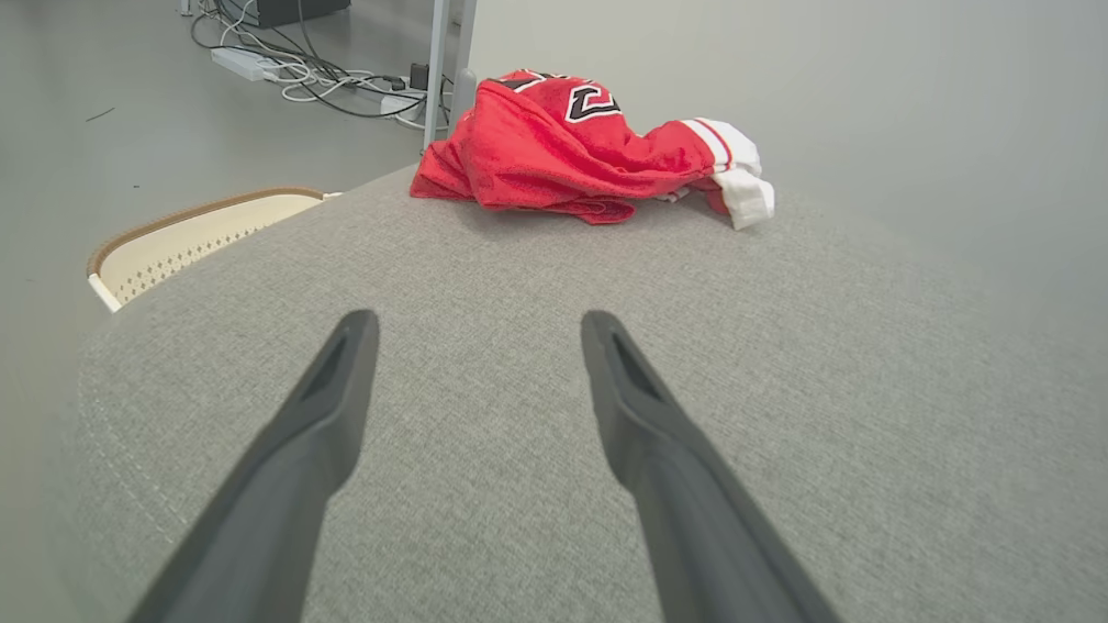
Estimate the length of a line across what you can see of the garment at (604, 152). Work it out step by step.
Real size ≈ 19.9 cm
Edge pixels: (453, 131), (760, 175)
Size in the image = √((760 − 453)² + (175 − 131)²) = 310 px
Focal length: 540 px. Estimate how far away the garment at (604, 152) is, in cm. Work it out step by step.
Depth = focal length × real size ÷ size in the image = 540 × 19.9 ÷ 310 = 34.7 cm
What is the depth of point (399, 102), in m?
1.422
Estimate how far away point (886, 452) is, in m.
0.216
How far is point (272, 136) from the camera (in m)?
1.221
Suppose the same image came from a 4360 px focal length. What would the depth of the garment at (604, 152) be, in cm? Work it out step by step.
Depth = focal length × real size ÷ size in the image = 4360 × 19.9 ÷ 310 = 279.9 cm
